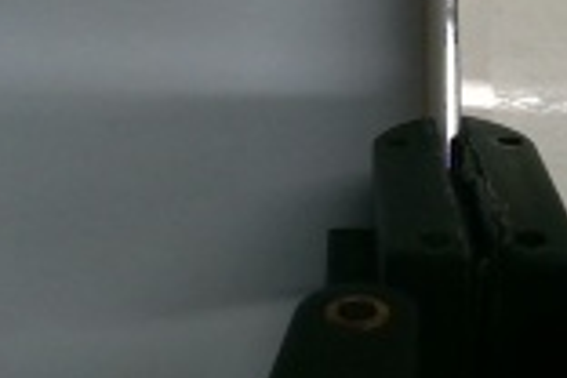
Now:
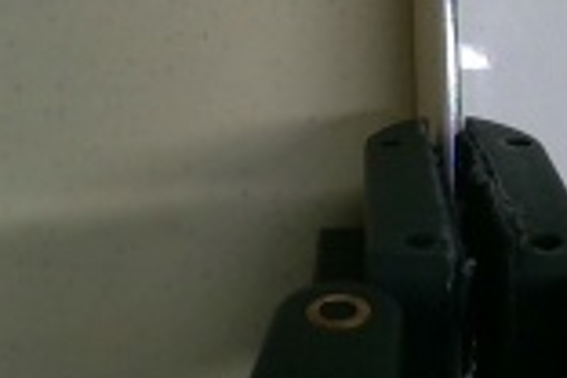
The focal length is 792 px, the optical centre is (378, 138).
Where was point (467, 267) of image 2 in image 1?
on the gripper
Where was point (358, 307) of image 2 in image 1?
on the gripper
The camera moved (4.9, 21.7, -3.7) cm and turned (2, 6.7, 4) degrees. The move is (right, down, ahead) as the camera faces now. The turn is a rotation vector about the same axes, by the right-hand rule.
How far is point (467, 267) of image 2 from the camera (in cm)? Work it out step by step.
Same point in image 1: it moves with the camera, so can't triangulate
Depth ≈ 8.5 cm
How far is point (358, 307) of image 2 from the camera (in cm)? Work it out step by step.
Same point in image 1: it moves with the camera, so can't triangulate
Depth ≈ 7.2 cm
